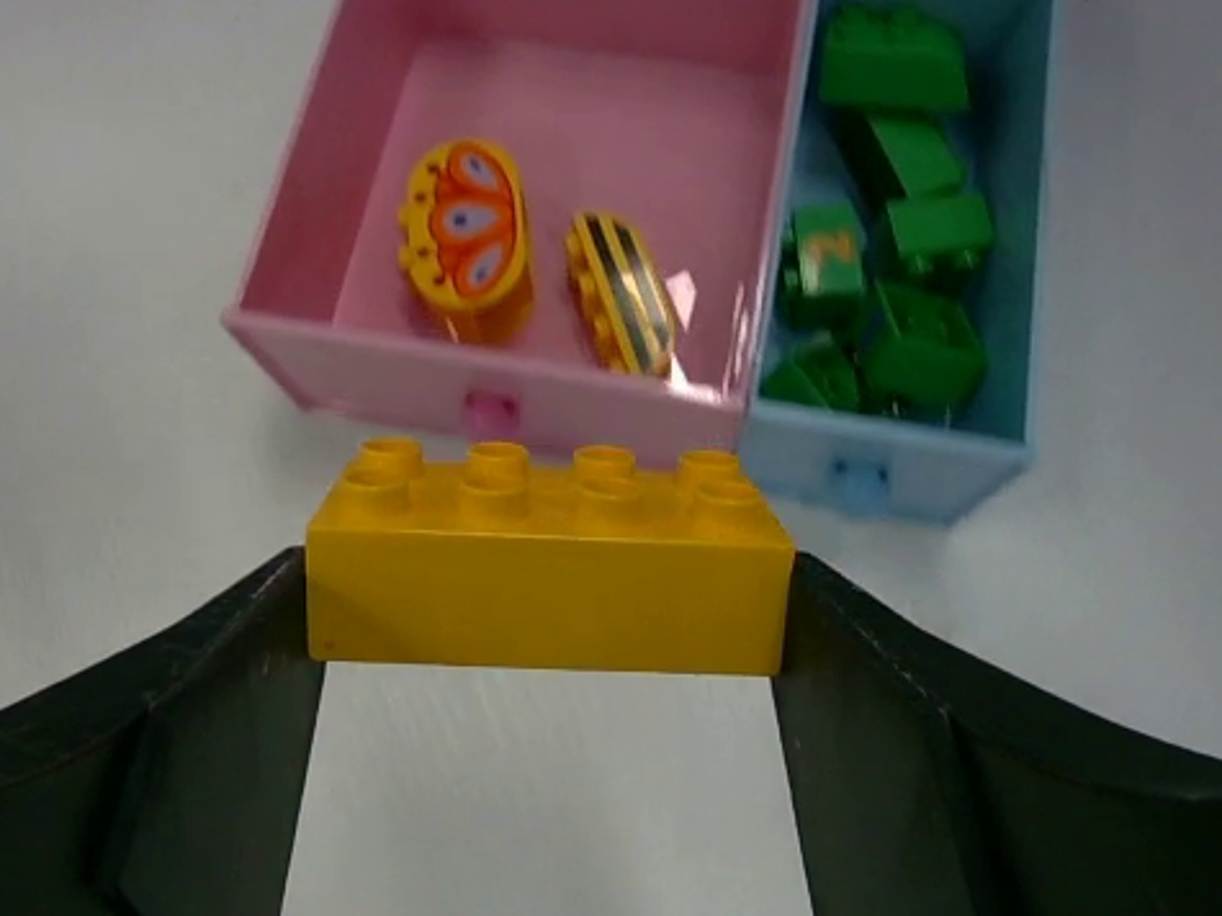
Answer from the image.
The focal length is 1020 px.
- To set a sponge in the same half of the image as the green brick seen at (881,60), should the robot put it in the left or right half?
- Right.
- A point one quarter of the way from the green brick seen at (881,60) toward the yellow brick seen at (487,562) lies on which side of the green brick seen at (881,60), right or left?
- Left.
- Moving straight from the camera at a steady speed, which of the green brick seen at (881,60) or the yellow brick seen at (487,562) would be reached later?
- The green brick.
- Suppose a lens blur is added that grows stronger with distance from the camera. Which of the yellow brick seen at (487,562) or the green brick seen at (881,60) would be less blurred?
- The yellow brick.
